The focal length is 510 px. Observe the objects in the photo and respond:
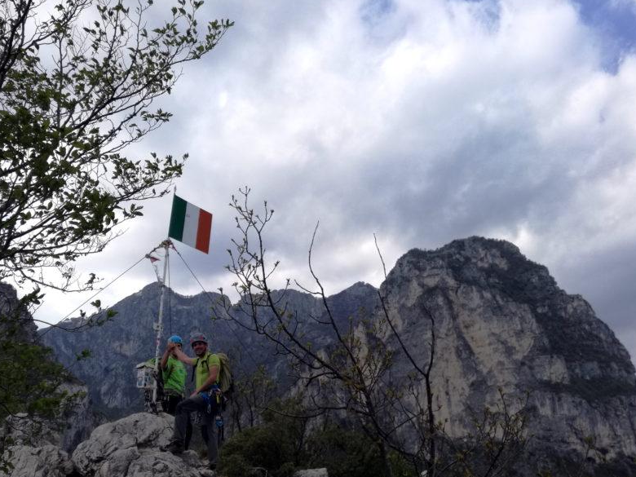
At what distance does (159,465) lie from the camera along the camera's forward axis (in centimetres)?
883

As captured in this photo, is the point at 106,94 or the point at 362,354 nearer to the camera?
the point at 362,354

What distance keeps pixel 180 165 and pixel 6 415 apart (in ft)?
10.4

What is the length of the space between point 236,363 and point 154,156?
50.9 feet

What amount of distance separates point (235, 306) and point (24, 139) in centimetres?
217

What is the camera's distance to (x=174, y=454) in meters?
9.87

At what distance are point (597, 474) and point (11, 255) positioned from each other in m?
88.7

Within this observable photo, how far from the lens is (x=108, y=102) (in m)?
5.96

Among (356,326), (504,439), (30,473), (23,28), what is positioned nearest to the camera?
(504,439)

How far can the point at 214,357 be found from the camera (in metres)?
9.49

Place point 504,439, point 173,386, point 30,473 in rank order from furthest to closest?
point 173,386 > point 30,473 > point 504,439

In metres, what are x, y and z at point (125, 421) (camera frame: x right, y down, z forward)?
(-4.03, 3.84, 10.48)

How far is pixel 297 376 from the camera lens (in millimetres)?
3744

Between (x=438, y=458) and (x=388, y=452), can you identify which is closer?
(x=438, y=458)

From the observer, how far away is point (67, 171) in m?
4.18

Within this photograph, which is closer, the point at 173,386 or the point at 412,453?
the point at 412,453

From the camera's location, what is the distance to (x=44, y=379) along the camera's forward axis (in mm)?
4737

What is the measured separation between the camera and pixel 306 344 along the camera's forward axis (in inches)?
158

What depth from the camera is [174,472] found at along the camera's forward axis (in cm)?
871

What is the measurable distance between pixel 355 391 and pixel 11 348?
9.20 feet

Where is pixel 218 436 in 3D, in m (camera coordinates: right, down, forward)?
(-2.22, 4.44, 11.24)

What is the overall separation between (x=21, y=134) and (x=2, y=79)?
144 centimetres

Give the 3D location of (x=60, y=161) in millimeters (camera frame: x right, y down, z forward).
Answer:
(-2113, -624, 4226)
